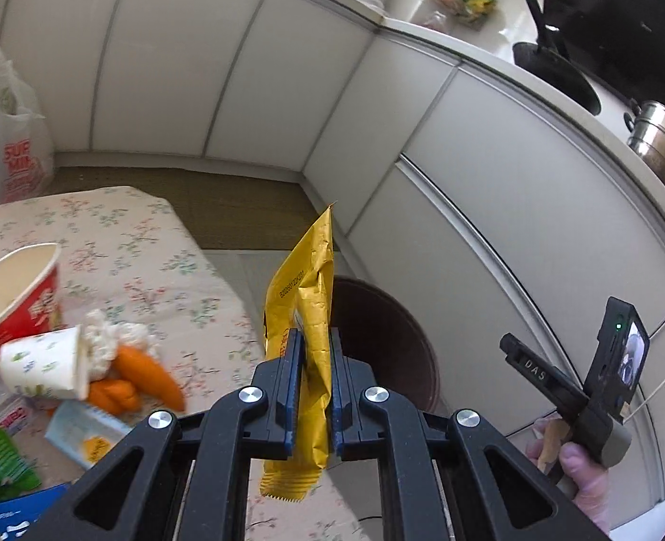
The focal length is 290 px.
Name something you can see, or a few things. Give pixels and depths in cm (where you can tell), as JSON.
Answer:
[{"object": "red noodle cup", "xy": [14, 298]}, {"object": "brown bin", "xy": [391, 338], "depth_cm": 50.1}, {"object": "yellow wrapper", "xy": [307, 312], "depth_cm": 11.4}, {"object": "white paper cup", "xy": [46, 371]}, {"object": "white shopping bag", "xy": [4, 142]}, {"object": "floral table", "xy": [137, 247], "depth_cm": 34.6}]

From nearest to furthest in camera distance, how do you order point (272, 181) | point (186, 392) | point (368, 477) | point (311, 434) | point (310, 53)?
point (311, 434) → point (186, 392) → point (368, 477) → point (310, 53) → point (272, 181)

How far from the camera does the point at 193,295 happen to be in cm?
34.7

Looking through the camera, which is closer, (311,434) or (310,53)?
(311,434)

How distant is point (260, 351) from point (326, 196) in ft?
2.561

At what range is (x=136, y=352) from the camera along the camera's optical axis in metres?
0.235

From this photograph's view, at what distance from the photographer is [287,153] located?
3.444ft

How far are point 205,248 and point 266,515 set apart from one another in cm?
69.3

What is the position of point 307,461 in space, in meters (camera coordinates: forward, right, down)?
(0.085, -0.008, 0.065)

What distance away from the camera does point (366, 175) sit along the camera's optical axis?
2.843 ft

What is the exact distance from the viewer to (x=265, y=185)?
1.103m

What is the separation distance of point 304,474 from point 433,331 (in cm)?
66.7

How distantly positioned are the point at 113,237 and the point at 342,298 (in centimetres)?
37.4

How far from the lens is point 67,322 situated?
0.226 metres

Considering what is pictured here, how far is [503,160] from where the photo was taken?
529 mm

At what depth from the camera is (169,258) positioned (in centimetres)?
36.4

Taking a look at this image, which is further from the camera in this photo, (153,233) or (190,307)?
(153,233)

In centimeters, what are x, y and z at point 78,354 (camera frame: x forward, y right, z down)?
(17.0, -21.2, 7.3)
